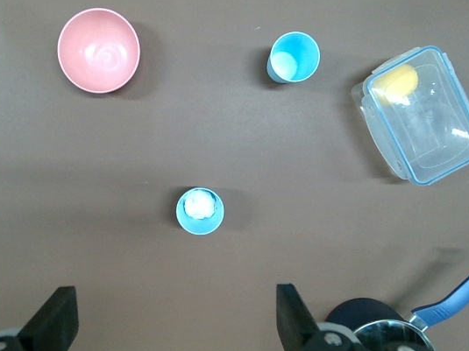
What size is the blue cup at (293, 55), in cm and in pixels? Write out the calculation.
Real size ≈ 8.4 cm
Edge pixels: (293, 31), (293, 81)
Size in the image = 81 − 31 = 50 px
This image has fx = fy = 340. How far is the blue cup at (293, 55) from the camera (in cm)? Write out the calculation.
Depth = focal length × real size / size in the image = 340 × 8.4 / 50 = 57.1 cm
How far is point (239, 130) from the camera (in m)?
0.611
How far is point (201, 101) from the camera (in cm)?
60.6
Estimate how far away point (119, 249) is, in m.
0.634
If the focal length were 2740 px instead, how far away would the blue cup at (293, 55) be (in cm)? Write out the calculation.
Depth = focal length × real size / size in the image = 2740 × 8.4 / 50 = 460.3 cm
